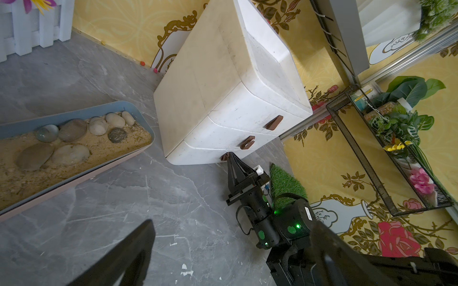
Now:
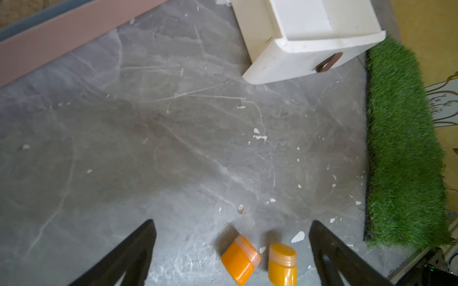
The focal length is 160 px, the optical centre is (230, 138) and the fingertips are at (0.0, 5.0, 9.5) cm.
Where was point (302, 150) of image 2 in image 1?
[224, 280]
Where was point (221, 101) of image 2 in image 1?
[156, 241]
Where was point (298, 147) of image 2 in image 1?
[220, 277]
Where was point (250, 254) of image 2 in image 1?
out of view
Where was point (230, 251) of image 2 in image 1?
out of view
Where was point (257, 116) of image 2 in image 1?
[186, 251]
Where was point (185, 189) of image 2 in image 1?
out of view
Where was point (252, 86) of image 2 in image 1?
[185, 222]
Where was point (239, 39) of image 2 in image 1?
[180, 182]
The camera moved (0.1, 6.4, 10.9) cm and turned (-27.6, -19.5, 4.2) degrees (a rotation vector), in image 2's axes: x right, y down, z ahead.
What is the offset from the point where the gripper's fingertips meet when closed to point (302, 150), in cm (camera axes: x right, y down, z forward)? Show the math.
In image 1: (224, 280)
Lens distortion: small, but non-square pixels can throw off triangulation
Estimated depth ≈ 26.5 cm
Right of the camera ≈ 12.0 cm
Down from the camera ≈ 1.8 cm
From the fingertips = (right, down, depth) − fingertips = (12.0, 1.8, 26.5) − (0.0, 5.0, 9.5) = (12.0, -3.2, 17.0) cm
Between the fingers? no
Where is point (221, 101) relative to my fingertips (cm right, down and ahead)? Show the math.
In image 1: (156, 241)
Lens distortion: small, but non-square pixels can throw off triangulation
Estimated depth ≈ 22.0 cm
Right of the camera ≈ -1.3 cm
Down from the camera ≈ -4.8 cm
From the fingertips = (right, down, depth) − fingertips = (-1.3, -4.8, 22.0) − (0.0, 5.0, 9.5) = (-1.3, -9.8, 12.5) cm
Between the fingers? no
